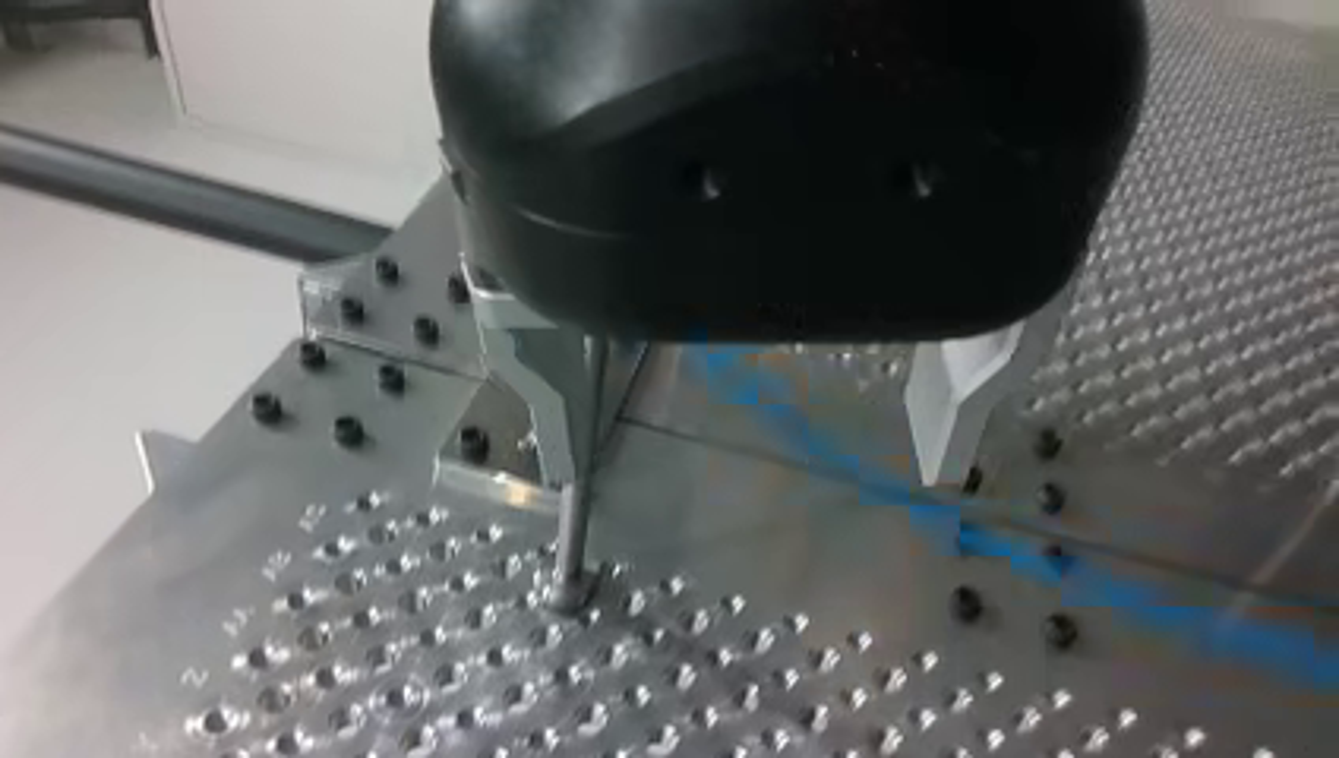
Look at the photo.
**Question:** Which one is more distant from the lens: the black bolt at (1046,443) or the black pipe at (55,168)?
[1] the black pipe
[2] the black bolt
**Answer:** [1] the black pipe

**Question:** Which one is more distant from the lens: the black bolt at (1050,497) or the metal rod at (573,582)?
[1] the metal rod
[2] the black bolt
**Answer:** [2] the black bolt

